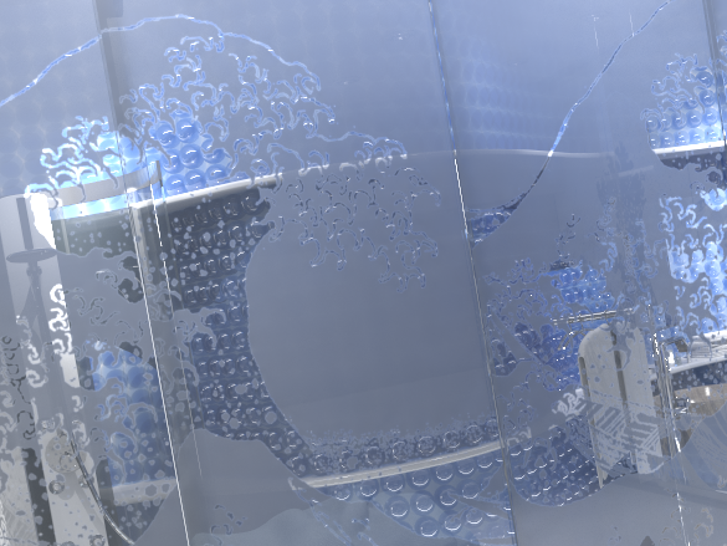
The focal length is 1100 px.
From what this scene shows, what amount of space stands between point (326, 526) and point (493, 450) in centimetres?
63

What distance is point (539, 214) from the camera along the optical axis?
3.76 m

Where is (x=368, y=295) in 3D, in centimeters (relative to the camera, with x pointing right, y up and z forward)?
(2, -7, 359)

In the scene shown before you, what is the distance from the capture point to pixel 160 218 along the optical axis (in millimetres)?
3418

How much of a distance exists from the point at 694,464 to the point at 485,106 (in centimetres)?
148

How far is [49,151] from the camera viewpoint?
3.36 metres

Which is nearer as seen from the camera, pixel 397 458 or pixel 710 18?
pixel 397 458

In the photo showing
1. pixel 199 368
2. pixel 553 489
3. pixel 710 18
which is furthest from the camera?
pixel 710 18

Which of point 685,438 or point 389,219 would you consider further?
point 685,438

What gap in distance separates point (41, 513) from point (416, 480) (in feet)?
3.84

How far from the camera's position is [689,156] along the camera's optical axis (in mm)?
3948

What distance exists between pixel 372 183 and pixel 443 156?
27 cm

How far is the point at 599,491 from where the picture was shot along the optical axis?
376 centimetres

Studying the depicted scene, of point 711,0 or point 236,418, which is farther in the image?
point 711,0

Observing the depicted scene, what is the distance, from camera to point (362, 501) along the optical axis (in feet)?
11.6

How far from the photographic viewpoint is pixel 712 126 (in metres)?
3.98

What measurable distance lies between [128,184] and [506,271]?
4.14 ft

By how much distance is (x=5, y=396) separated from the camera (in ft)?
10.8

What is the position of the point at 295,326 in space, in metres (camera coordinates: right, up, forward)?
(-0.22, -0.17, 3.52)

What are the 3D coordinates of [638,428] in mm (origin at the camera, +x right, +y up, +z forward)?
(969, -547, 3821)

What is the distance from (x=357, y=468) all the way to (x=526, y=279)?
0.86 m

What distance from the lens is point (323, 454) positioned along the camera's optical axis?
352cm

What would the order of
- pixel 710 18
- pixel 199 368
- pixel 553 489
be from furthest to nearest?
pixel 710 18 → pixel 553 489 → pixel 199 368
